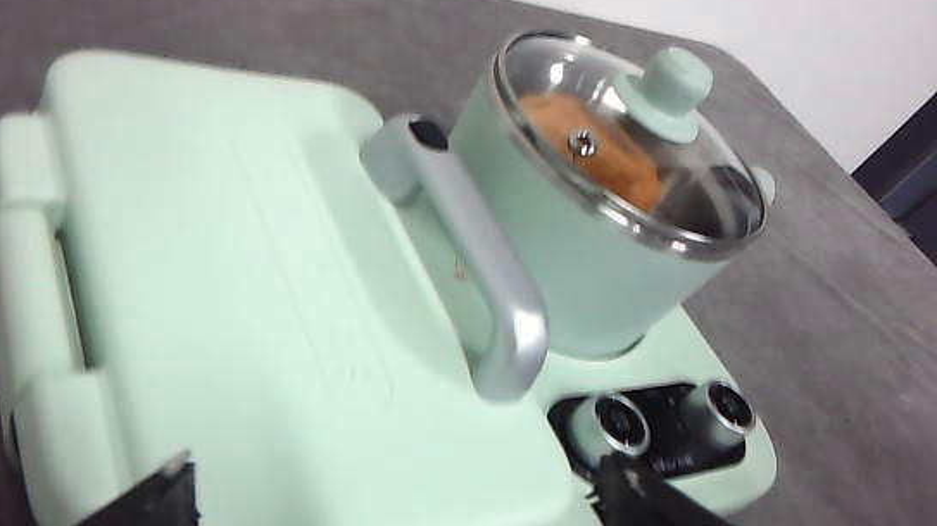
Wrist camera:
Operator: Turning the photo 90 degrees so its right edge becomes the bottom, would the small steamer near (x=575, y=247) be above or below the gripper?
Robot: below
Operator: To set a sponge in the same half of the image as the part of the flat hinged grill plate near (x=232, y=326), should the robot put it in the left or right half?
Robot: left
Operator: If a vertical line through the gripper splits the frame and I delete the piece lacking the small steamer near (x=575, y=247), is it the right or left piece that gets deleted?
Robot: left
